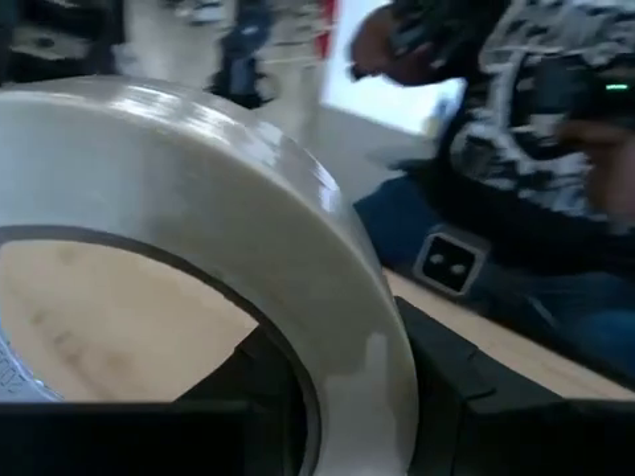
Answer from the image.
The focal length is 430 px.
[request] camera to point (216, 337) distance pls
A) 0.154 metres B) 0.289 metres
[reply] B)
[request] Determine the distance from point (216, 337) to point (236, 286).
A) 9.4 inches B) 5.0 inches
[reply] A)
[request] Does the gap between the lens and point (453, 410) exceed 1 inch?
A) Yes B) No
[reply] A)
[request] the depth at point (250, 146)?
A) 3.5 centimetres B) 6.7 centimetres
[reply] B)
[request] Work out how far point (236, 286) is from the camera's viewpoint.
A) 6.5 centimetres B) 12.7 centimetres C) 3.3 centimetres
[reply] A)
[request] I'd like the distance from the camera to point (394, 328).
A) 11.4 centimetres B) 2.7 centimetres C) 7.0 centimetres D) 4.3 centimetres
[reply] C)
